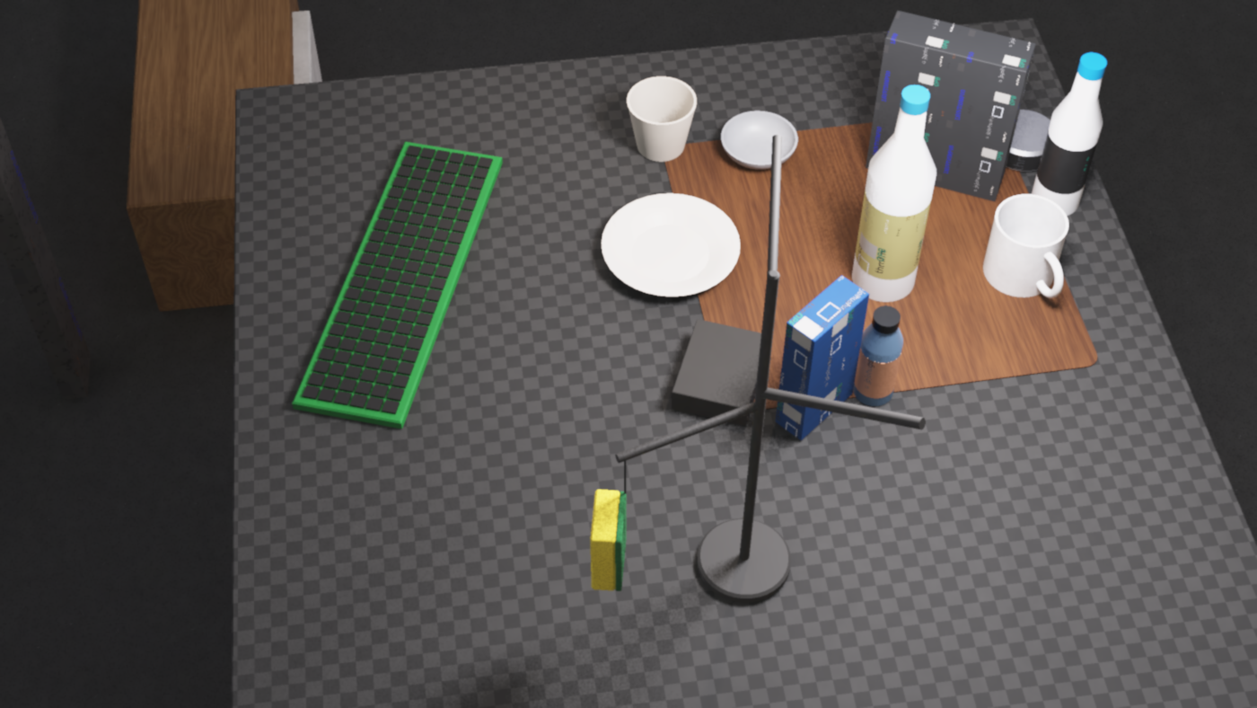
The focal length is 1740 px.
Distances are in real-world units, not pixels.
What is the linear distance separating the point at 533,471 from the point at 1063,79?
83.29 inches

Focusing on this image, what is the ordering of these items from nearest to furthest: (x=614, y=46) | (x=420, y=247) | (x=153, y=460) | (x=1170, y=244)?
(x=420, y=247)
(x=153, y=460)
(x=1170, y=244)
(x=614, y=46)

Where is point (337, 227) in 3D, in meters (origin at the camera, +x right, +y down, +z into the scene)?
(-0.363, -0.157, 2.173)

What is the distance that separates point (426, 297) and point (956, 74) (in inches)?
26.95

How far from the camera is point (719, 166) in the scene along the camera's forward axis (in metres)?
2.24

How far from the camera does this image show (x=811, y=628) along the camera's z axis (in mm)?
1820

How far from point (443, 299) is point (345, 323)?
0.12m

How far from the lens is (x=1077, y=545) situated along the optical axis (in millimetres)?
1885

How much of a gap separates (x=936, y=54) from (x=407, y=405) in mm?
744

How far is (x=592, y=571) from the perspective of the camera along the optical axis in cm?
166.6

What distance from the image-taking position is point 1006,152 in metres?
2.13

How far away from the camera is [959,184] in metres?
2.20

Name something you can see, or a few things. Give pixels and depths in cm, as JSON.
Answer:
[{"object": "cup", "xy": [661, 116], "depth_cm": 226.6}, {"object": "sponge", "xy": [608, 540], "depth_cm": 162.1}]

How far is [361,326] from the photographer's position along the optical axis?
80.85 inches

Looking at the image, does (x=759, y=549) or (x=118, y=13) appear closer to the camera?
(x=759, y=549)

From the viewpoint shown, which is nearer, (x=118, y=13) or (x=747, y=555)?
(x=747, y=555)

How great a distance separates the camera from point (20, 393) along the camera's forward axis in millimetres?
3131

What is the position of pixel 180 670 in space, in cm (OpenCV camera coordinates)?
(-71.7, 50.6, 278.6)
